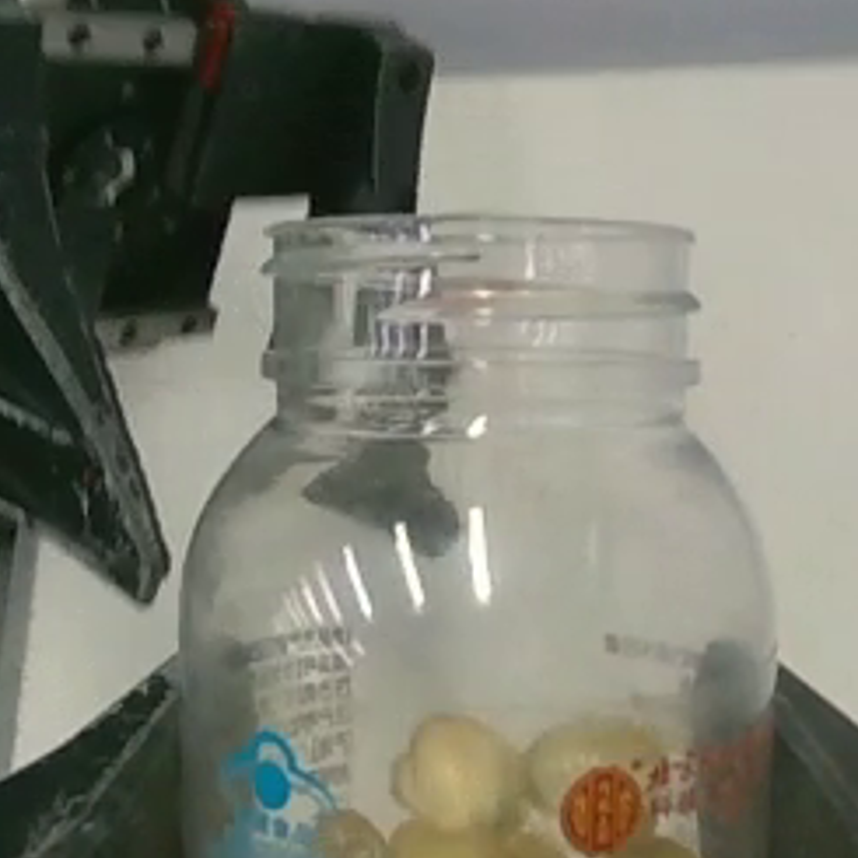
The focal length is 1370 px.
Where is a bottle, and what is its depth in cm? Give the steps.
Pixel: (481, 614)
Edge pixels: (187, 779), (765, 779)
Apparent span = 765 - 187 = 578 px
Real span ≈ 4.6 cm
Distance = focal length × real span / apparent span = 1370 × 4.6 / 578 = 10.9 cm
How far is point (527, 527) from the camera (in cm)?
10.1
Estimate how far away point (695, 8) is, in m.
0.885
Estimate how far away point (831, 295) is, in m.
0.685
